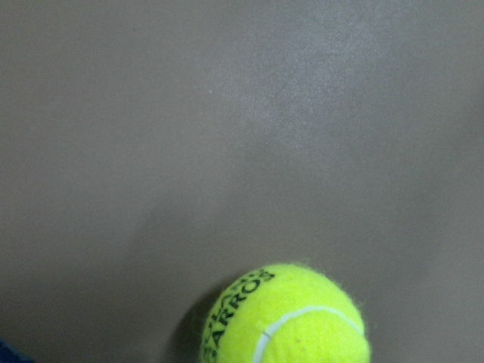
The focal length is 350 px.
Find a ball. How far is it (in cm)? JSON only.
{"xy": [283, 314], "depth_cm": 12.3}
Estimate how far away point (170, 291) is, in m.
0.171
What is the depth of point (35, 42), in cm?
16.5
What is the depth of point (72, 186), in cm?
16.5
